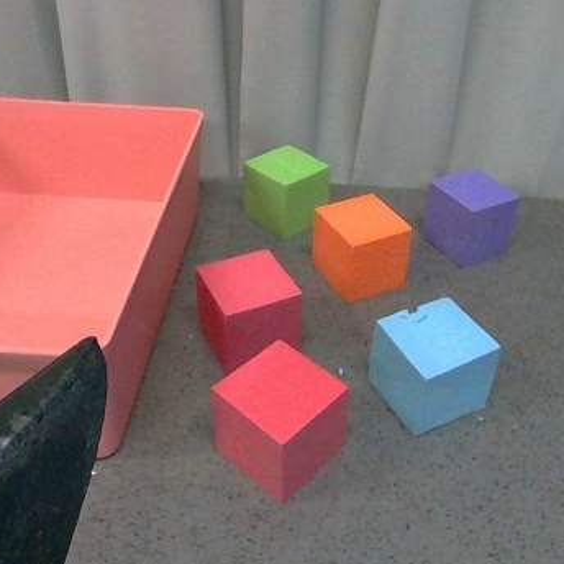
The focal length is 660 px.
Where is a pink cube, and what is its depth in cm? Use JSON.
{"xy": [279, 407], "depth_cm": 37.7}
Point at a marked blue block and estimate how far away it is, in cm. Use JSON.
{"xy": [433, 358], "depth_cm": 41.8}
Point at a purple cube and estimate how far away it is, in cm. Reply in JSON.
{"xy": [469, 213], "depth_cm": 57.5}
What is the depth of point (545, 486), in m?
0.411
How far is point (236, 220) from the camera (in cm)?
65.4
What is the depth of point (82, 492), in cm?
9.2
